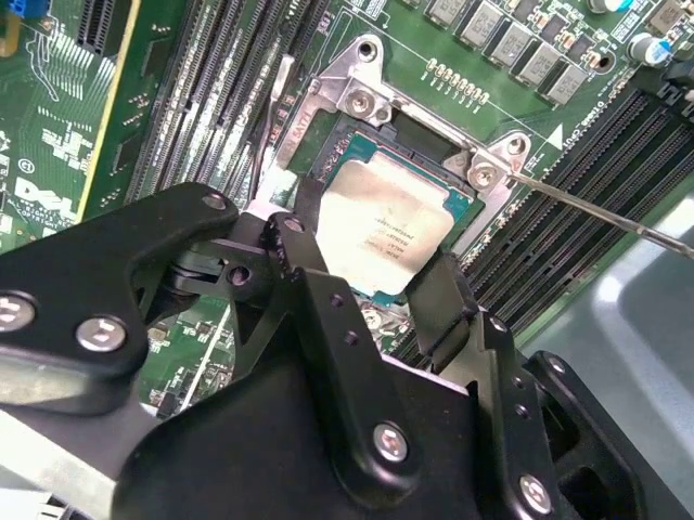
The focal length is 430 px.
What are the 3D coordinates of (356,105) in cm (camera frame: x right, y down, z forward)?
(0.3, -4.6, 13.0)

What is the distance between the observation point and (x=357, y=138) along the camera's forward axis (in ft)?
0.432

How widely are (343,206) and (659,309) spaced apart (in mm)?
113

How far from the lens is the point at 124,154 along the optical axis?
0.407 feet

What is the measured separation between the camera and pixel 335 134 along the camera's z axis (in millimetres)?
136

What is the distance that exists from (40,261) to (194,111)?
0.266 ft

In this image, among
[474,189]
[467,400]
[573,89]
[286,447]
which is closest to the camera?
[286,447]

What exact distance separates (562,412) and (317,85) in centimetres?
11.1

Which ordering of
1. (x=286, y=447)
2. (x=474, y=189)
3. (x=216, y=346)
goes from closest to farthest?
1. (x=286, y=447)
2. (x=474, y=189)
3. (x=216, y=346)

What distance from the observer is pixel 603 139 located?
13.6cm

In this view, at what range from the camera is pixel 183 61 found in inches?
4.93

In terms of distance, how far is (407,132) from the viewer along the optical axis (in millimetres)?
136

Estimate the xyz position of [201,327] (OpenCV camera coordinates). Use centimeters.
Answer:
(-6.2, 3.0, 18.4)

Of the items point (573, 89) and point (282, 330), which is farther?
point (573, 89)

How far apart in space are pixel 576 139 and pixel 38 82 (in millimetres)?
170

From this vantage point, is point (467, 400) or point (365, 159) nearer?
point (467, 400)

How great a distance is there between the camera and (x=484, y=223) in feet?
0.504

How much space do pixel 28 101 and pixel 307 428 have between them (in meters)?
0.138

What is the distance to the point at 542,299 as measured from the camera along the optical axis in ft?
0.560

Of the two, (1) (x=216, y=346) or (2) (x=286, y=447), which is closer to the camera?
(2) (x=286, y=447)

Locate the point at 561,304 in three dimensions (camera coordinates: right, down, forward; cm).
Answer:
(8.7, 1.9, 17.2)

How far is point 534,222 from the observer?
0.503ft

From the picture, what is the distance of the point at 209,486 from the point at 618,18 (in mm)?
150
